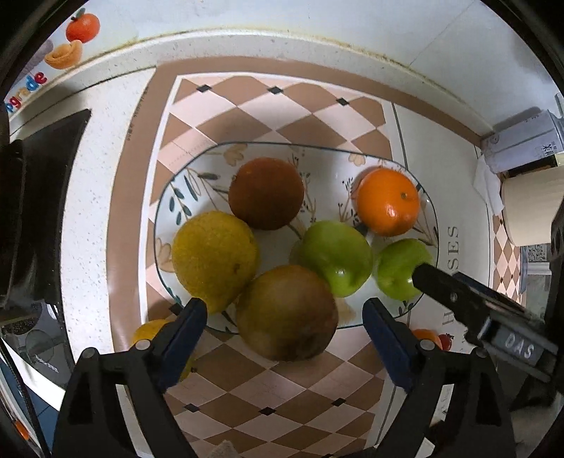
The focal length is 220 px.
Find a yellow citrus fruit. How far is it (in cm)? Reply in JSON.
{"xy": [216, 260], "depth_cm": 12.1}
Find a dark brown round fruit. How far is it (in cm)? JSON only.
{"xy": [267, 186], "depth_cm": 14.1}
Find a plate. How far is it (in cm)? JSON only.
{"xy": [331, 174], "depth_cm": 19.7}
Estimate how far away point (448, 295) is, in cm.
9.7
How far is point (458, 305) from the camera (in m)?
0.09
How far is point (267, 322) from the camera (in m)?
0.11
